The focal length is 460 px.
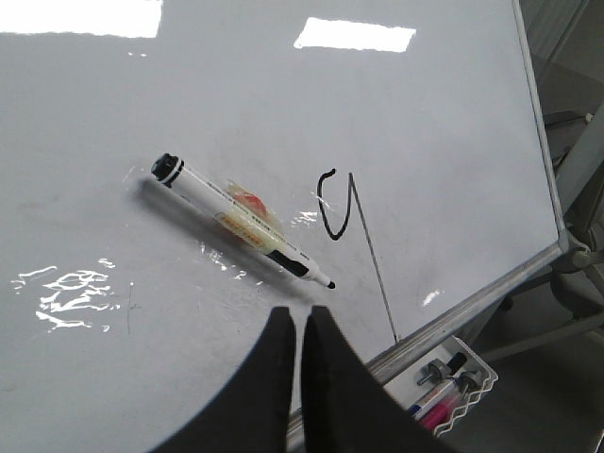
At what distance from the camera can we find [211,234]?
271 mm

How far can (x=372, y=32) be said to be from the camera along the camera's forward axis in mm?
399

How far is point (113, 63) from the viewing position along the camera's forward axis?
24.1 centimetres

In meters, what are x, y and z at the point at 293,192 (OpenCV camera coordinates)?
(-0.006, -0.011, 0.318)

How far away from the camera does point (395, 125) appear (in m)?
0.409

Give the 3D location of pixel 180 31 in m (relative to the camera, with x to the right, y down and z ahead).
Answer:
(-0.070, -0.101, 0.270)

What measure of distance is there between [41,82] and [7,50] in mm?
18

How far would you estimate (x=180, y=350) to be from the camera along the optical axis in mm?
249

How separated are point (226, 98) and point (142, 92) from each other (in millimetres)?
54

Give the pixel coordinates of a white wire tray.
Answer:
(472,373)

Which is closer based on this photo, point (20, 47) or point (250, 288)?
point (20, 47)

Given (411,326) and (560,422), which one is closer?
(411,326)

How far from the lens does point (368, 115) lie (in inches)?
15.09

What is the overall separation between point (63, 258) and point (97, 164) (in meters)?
0.047

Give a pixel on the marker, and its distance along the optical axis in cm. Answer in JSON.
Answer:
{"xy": [241, 222], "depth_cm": 25.9}

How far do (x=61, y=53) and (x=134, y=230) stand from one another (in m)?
0.091

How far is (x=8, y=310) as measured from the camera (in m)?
0.198

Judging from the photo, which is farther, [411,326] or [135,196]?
[411,326]

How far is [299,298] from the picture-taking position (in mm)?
311
